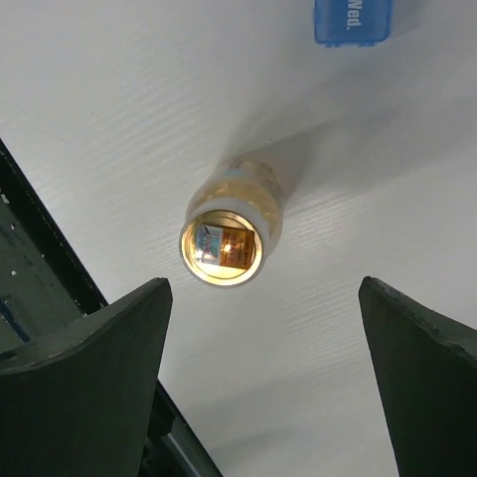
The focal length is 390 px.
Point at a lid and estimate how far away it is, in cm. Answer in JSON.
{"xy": [344, 22], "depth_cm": 20.0}
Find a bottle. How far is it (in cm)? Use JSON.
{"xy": [231, 233], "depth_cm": 16.9}
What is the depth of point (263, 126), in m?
0.24
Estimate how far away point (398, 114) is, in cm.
23.4
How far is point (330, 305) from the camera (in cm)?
28.5
